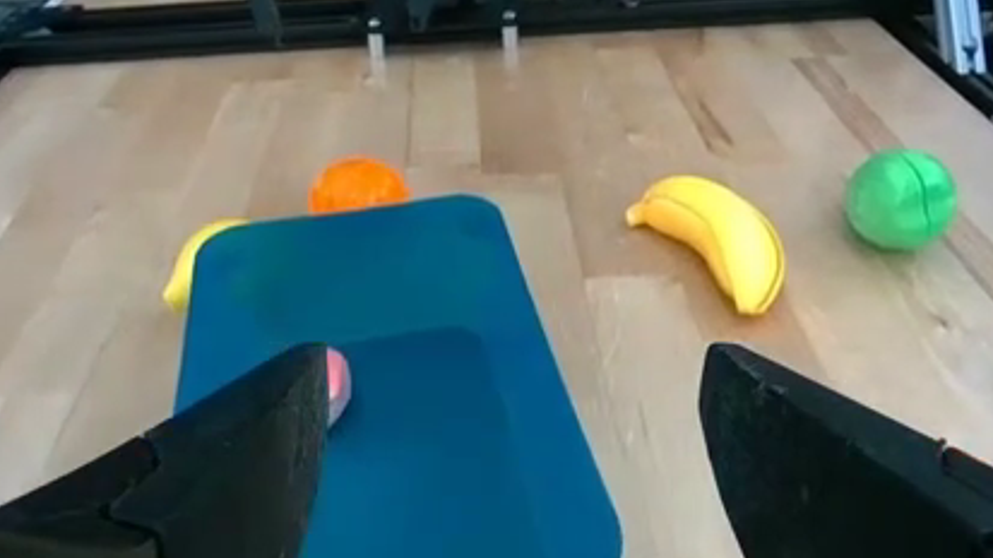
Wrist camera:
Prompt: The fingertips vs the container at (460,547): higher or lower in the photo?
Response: higher

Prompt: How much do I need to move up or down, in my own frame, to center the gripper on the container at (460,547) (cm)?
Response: down by 14

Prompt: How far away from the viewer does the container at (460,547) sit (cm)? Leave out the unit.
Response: 28

